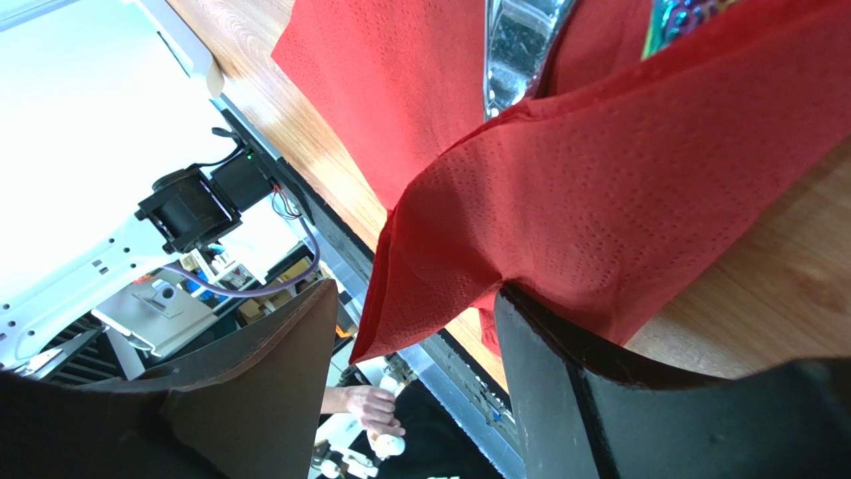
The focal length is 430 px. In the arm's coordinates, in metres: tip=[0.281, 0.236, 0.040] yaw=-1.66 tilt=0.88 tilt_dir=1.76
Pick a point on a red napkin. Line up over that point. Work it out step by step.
Red napkin: at (586, 201)
Spot straight below the gripper: (475, 240)
Error right in the picture ≈ 0.030 m
Error up in the picture ≈ 0.076 m
Picture right, in the arm's axes = (cos(yaw), sin(yaw)) = (cos(-1.66), sin(-1.66)) = (-0.089, -0.996)
Picture up, in the arm's axes = (-sin(yaw), cos(yaw)) = (0.996, -0.089)
Move = error right * picture right + error up * picture up = 0.030 * (-0.089, -0.996) + 0.076 * (0.996, -0.089) = (0.073, -0.037) m
Goal = tip + move = (0.281, 0.236) + (0.073, -0.037) = (0.354, 0.199) m
Length of the move = sqrt(0.073^2 + (-0.037)^2) = 0.082 m
Lined up before the move (within 0.02 m)? 0.082 >= 0.02, so no
